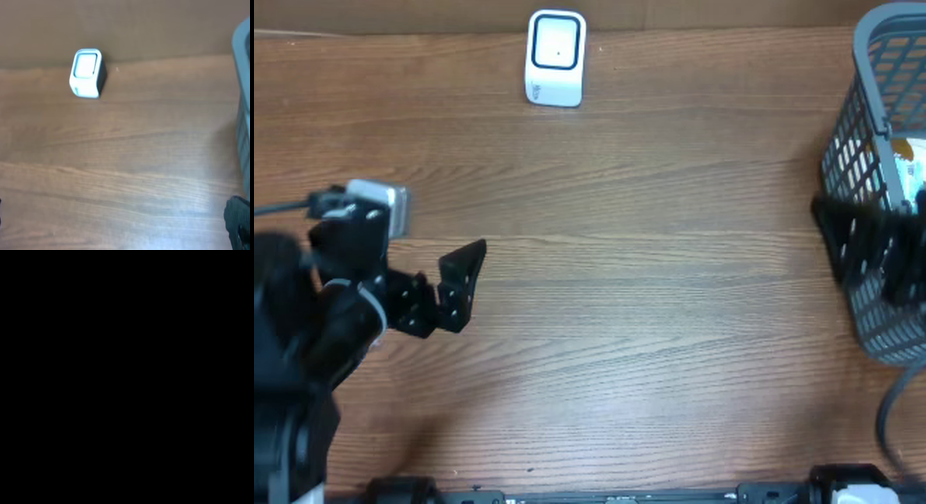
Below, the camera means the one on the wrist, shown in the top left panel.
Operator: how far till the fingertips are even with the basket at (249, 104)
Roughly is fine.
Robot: 19 cm.
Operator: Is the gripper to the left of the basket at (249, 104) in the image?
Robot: Yes.
